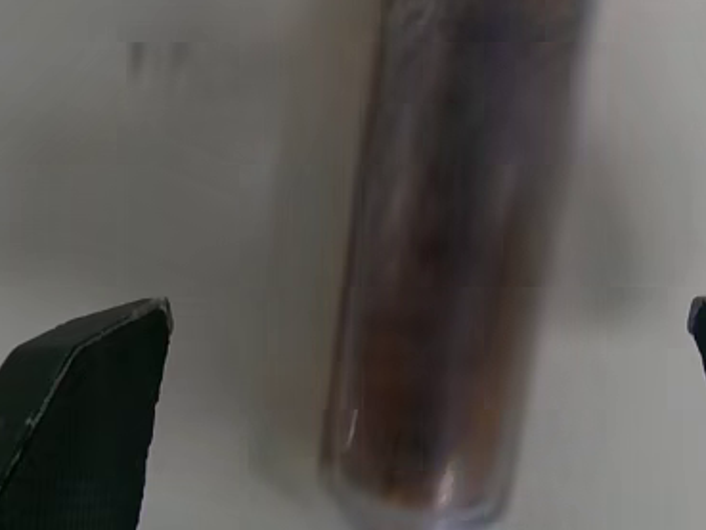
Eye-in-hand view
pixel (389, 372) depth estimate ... 10.9 centimeters
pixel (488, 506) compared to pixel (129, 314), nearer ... Pixel (129, 314)
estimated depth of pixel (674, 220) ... 11.5 centimeters
